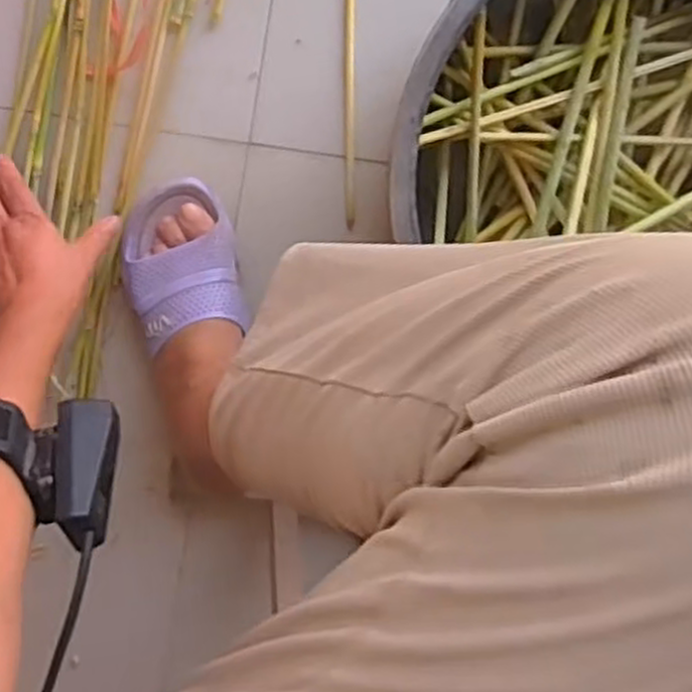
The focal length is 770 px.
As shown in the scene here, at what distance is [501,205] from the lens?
25.59 inches

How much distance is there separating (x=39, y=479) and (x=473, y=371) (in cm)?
23.7

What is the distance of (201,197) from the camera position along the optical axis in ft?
1.980

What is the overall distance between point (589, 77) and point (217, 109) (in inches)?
10.84

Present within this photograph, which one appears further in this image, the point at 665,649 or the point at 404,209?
the point at 404,209

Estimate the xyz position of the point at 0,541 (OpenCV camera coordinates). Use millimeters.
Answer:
(-154, 86, 347)

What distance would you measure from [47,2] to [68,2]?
0.019 m

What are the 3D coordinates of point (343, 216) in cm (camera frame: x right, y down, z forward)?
(-0.4, -11.2, 65.7)

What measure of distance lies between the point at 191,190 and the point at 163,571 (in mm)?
354

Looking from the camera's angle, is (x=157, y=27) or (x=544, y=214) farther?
(x=544, y=214)

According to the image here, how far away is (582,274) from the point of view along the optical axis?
0.258 metres

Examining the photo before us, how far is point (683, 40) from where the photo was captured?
2.073ft

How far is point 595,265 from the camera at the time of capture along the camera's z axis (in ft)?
0.849

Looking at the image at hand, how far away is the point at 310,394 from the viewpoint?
1.160 feet

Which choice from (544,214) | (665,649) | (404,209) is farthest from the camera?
(544,214)

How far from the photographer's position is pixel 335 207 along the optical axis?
25.76 inches

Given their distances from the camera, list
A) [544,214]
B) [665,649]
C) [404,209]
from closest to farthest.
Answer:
[665,649], [404,209], [544,214]

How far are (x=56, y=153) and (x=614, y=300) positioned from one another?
0.468 m

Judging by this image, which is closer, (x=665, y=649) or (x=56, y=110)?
(x=665, y=649)

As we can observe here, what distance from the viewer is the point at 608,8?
1.847ft

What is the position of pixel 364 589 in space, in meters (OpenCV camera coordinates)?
(0.002, 0.073, 0.282)

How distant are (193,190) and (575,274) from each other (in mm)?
400

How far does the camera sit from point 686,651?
23.1 centimetres
